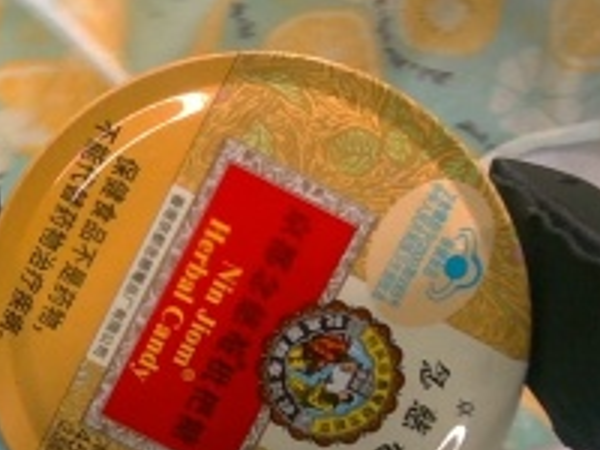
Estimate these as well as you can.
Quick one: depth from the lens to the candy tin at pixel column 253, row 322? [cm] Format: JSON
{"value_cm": 7.5}
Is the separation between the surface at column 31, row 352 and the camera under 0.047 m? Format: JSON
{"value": false}
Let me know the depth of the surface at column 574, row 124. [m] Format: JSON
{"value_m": 0.286}
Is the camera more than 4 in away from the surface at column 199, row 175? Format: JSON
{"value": false}
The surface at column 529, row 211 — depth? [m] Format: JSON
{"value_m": 0.088}
